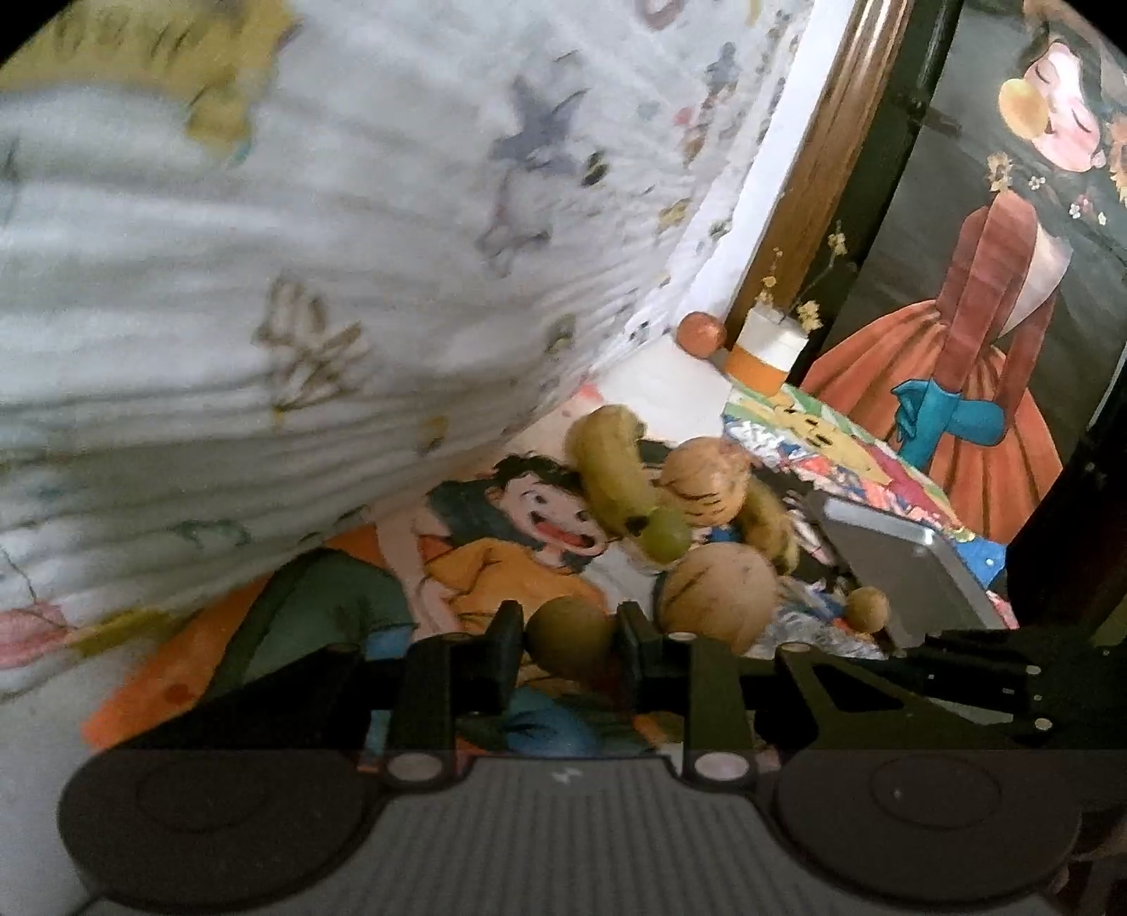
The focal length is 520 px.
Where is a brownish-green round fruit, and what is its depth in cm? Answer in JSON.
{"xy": [569, 634], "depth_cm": 13.3}
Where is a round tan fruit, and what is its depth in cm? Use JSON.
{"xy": [718, 592], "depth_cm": 19.6}
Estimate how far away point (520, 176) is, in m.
0.13
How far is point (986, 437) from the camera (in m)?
0.75
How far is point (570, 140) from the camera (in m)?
0.14
